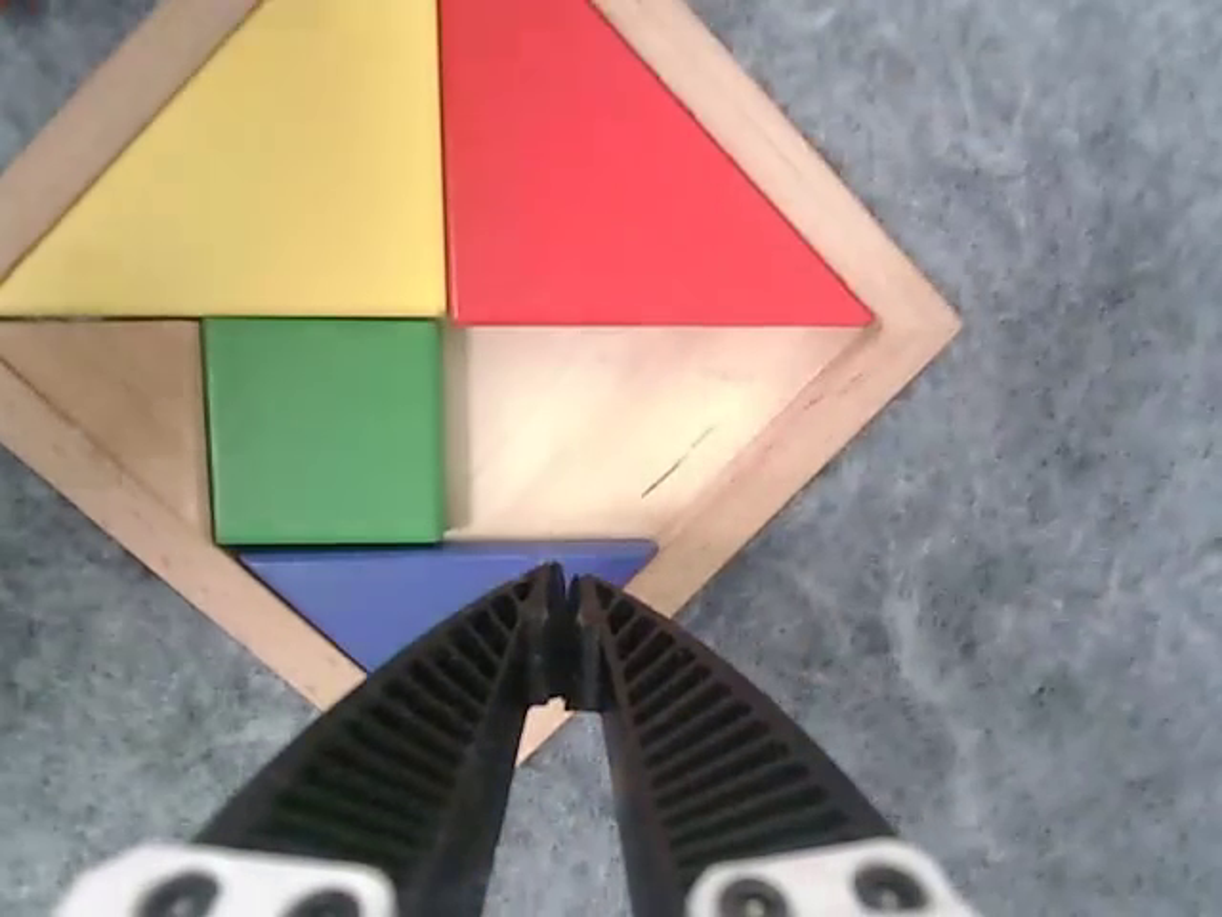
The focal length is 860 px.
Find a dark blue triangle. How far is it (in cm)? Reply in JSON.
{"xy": [413, 583], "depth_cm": 14.4}
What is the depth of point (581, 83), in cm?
13.2
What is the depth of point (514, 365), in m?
0.144
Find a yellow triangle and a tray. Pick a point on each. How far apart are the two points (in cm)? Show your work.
Yellow triangle: at (289, 190), depth ≈ 13.1 cm
Tray: at (915, 329), depth ≈ 14.3 cm
Offset in the image plane ≈ 10.1 cm
Depth offset = 14.3 - 13.1 = 1.2 cm
Distance = √(offset in the image plane² + depth offset²) = √(10.1² + 1.2²) = 10.2 cm
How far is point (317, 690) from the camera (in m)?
0.146
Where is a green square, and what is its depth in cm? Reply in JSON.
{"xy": [321, 430], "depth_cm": 13.8}
